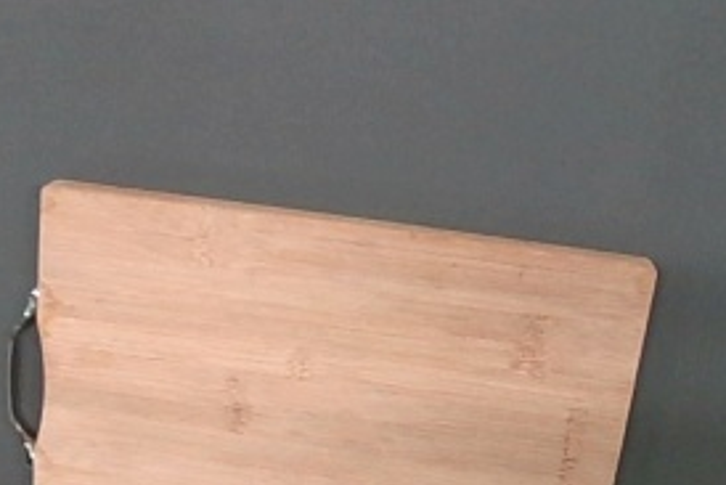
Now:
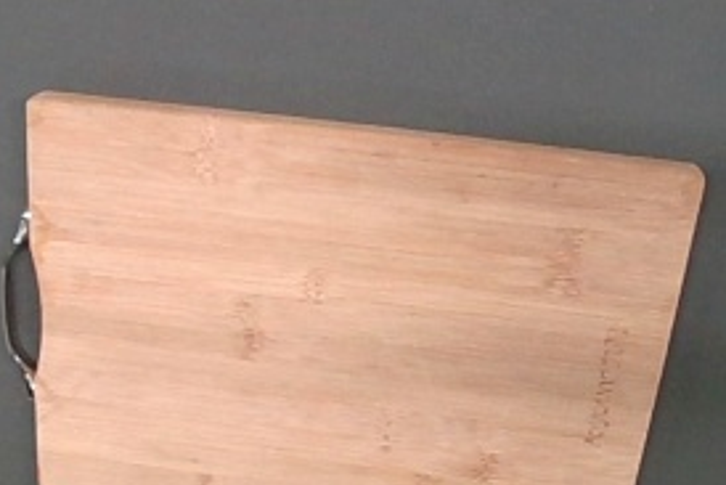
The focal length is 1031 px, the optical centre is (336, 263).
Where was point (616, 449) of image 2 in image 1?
out of view
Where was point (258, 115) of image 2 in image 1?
[252, 206]
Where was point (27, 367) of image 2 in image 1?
[28, 436]
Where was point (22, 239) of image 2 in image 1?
[30, 315]
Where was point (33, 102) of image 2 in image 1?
[47, 189]
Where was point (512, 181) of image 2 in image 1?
[482, 270]
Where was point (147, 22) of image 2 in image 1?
[154, 120]
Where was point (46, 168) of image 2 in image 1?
[56, 249]
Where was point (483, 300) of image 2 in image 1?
[455, 380]
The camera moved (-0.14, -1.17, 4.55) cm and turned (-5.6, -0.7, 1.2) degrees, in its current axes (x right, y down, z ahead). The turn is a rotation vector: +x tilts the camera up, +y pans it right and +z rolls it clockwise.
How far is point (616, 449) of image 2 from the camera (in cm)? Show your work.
Match in image 1: out of view, so can't triangulate
Estimated depth: about 54.1 cm
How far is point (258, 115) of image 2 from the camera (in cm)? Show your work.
Match in image 1: (252, 206)
Lens distortion: small
With the camera's turn undone = (252, 206) rotated by (5.6, 0.7, -1.2) degrees = (262, 106)
Shift in y = 106 - 115 = -9 px, too small to triangulate
Estimated depth: about 50.3 cm
